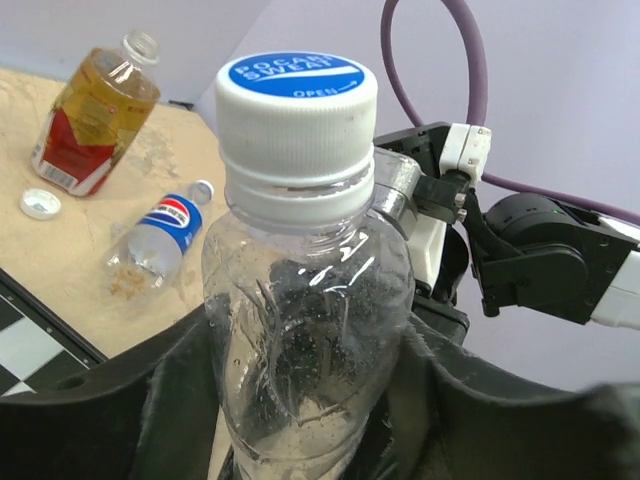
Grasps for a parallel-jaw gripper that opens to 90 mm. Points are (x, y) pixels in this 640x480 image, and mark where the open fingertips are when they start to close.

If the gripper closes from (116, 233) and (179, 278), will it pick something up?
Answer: Yes

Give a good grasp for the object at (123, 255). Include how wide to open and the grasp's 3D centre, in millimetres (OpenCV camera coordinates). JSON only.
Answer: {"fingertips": [[121, 225], [186, 271]], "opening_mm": 80, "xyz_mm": [-182, 6, 412]}

